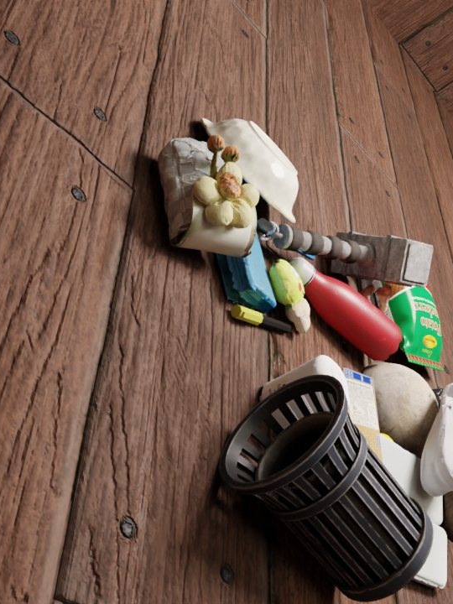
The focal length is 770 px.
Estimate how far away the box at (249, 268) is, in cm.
111.1
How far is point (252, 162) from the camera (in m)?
1.184
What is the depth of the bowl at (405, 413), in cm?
129.4
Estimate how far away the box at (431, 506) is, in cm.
112.5
